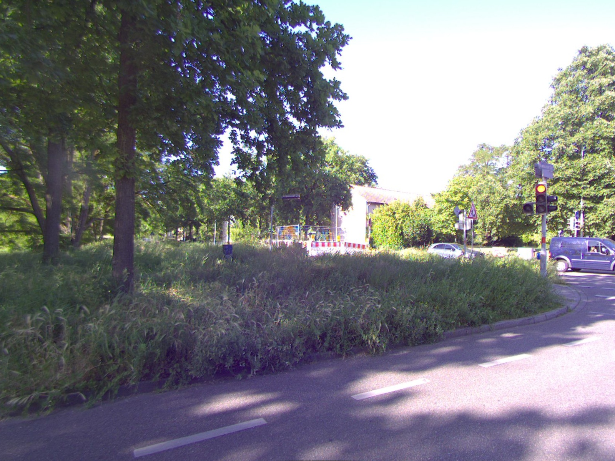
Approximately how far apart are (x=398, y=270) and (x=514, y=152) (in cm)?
3262

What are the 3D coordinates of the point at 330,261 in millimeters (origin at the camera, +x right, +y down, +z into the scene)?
(568, 708, 9091)

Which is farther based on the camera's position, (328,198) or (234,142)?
(328,198)

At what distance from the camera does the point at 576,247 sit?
18.6m

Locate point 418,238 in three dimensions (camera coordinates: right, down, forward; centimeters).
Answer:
(1375, 97, 4609)

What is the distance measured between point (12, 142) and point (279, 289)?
605 inches

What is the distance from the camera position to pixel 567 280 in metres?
13.5

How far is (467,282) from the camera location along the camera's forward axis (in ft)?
24.4

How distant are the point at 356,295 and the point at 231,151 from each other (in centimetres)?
376

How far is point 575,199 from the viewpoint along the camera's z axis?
28.3 metres

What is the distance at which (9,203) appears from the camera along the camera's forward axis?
1885cm

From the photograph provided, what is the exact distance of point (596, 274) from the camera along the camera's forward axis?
1612 cm

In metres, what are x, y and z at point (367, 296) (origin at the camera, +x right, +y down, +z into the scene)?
(1.11, 1.16, 6.92)

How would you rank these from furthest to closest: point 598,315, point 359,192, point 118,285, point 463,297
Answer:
point 359,192 > point 598,315 > point 463,297 > point 118,285

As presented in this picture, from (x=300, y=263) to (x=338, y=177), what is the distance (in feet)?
78.1

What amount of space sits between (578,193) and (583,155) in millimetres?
2757

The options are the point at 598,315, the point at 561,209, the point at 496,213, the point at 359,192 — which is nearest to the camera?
the point at 598,315

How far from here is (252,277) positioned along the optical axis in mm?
6958

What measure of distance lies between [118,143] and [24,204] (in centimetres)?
2268

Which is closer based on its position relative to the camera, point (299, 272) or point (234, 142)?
point (234, 142)

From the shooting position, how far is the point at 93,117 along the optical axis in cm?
550

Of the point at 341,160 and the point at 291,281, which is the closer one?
the point at 291,281

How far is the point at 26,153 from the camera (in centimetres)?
1849
